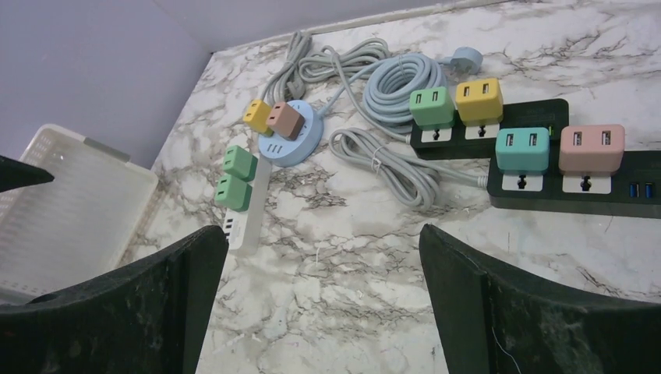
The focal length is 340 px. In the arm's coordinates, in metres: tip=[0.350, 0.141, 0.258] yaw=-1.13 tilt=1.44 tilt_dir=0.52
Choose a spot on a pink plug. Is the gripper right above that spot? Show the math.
Pink plug: pixel (591, 143)
Spot straight below the gripper: (450, 319)
Error right in the picture ≈ 0.147 m
Error up in the picture ≈ 0.103 m
Picture right, in the arm's axes = (cos(yaw), sin(yaw)) = (cos(-1.13), sin(-1.13)) = (0.427, -0.904)
Picture up, in the arm's axes = (-sin(yaw), cos(yaw)) = (0.904, 0.427)
Move = error right · picture right + error up · picture up = 0.147 · (0.427, -0.904) + 0.103 · (0.904, 0.427) = (0.156, -0.089) m
New position = tip + move = (0.350, 0.141) + (0.156, -0.089) = (0.506, 0.052) m
Length of the move = √(0.156² + (-0.089)²) = 0.180 m
Lined up (within 0.02 m)? 0.180 ≥ 0.02, so no
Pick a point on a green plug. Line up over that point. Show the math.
Green plug: pixel (430, 100)
Spot straight below the gripper: (450, 319)
Error right in the picture ≈ 0.036 m (measured in the arm's xy plane; from this camera angle, the point appears left of the landing spot)
Error up in the picture ≈ 0.203 m
Picture right, in the arm's axes = (cos(yaw), sin(yaw)) = (cos(-1.13), sin(-1.13)) = (0.427, -0.904)
Picture up, in the arm's axes = (-sin(yaw), cos(yaw)) = (0.904, 0.427)
Move = error right · picture right + error up · picture up = 0.036 · (0.427, -0.904) + 0.203 · (0.904, 0.427) = (0.199, 0.054) m
New position = tip + move = (0.350, 0.141) + (0.199, 0.054) = (0.549, 0.195) m
Length of the move = √(0.199² + 0.054²) = 0.206 m
Lined up before moving (within 0.02 m)? 0.206 ≥ 0.02, so no
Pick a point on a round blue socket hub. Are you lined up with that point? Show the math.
Round blue socket hub: pixel (285, 152)
Spot straight below the gripper: (450, 319)
Error right in the picture ≈ -0.191 m
Error up in the picture ≈ 0.252 m
Picture right, in the arm's axes = (cos(yaw), sin(yaw)) = (cos(-1.13), sin(-1.13)) = (0.427, -0.904)
Picture up, in the arm's axes = (-sin(yaw), cos(yaw)) = (0.904, 0.427)
Move = error right · picture right + error up · picture up = -0.191 · (0.427, -0.904) + 0.252 · (0.904, 0.427) = (0.146, 0.280) m
New position = tip + move = (0.350, 0.141) + (0.146, 0.280) = (0.496, 0.421) m
Length of the move = √(0.146² + 0.280²) = 0.316 m
Lined up (within 0.02 m)? 0.316 ≥ 0.02, so no
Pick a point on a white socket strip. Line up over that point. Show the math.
White socket strip: pixel (242, 225)
Spot straight below the gripper: (450, 319)
Error right in the picture ≈ -0.264 m
Error up in the picture ≈ 0.150 m
Picture right, in the arm's axes = (cos(yaw), sin(yaw)) = (cos(-1.13), sin(-1.13)) = (0.427, -0.904)
Picture up, in the arm's axes = (-sin(yaw), cos(yaw)) = (0.904, 0.427)
Move = error right · picture right + error up · picture up = -0.264 · (0.427, -0.904) + 0.150 · (0.904, 0.427) = (0.023, 0.303) m
New position = tip + move = (0.350, 0.141) + (0.023, 0.303) = (0.373, 0.444) m
Length of the move = √(0.023² + 0.303²) = 0.304 m
Lined up before moving (within 0.02 m)? 0.304 ≥ 0.02, so no
